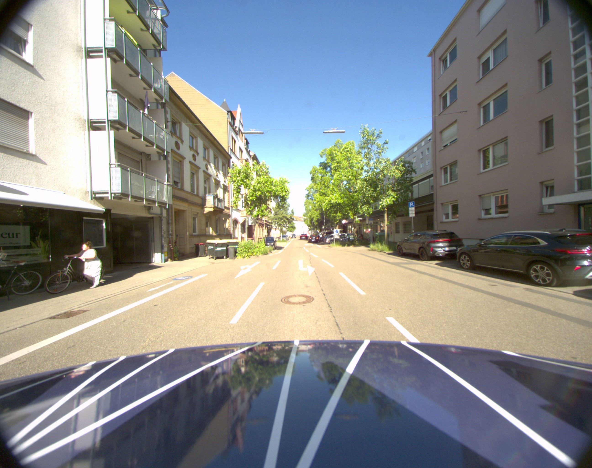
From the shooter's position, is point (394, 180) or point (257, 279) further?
point (394, 180)

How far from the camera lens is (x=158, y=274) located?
32.4 feet

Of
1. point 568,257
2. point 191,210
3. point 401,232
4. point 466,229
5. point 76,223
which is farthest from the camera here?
point 401,232

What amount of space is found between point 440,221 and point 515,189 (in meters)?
5.78

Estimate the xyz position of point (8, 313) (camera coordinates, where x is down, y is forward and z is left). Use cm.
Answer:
(186, 502, 698)

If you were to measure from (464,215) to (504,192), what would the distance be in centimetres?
288

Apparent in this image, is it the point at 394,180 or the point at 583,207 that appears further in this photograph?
the point at 394,180

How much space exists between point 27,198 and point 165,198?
5156mm

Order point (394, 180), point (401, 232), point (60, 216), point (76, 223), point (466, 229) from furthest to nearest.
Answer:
point (401, 232), point (394, 180), point (466, 229), point (76, 223), point (60, 216)

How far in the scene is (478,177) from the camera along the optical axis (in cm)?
1260

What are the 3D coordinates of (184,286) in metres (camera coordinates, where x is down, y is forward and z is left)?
(1.80, 7.49, 4.05)

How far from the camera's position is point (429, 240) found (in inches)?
424

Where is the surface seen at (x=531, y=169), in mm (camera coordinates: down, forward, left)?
(-3133, 9722, -10947)

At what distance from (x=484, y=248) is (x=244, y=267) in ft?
34.1

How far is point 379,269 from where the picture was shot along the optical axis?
9429mm

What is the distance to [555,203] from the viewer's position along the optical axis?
797cm

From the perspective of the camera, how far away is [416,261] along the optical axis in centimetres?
1194

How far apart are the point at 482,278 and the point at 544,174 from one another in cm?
632

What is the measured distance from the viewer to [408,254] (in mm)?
12960

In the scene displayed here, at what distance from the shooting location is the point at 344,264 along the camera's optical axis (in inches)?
438

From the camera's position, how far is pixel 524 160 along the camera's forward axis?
33.0ft

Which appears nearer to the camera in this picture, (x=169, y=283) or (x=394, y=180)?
(x=169, y=283)

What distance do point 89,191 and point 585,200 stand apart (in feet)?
58.7
